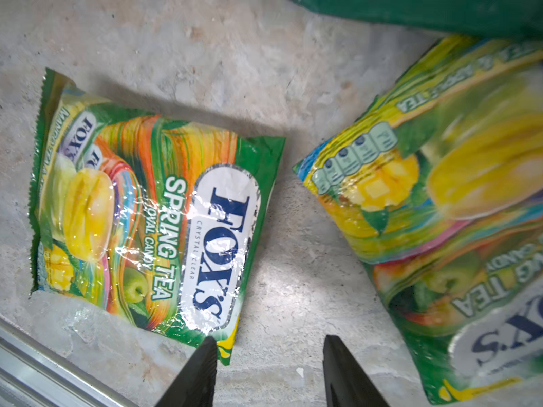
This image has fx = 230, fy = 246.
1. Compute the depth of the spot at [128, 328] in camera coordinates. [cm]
17.2
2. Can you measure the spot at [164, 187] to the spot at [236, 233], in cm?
4.4
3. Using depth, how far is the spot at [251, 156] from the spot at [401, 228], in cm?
7.7
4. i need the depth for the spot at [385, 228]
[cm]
10.5
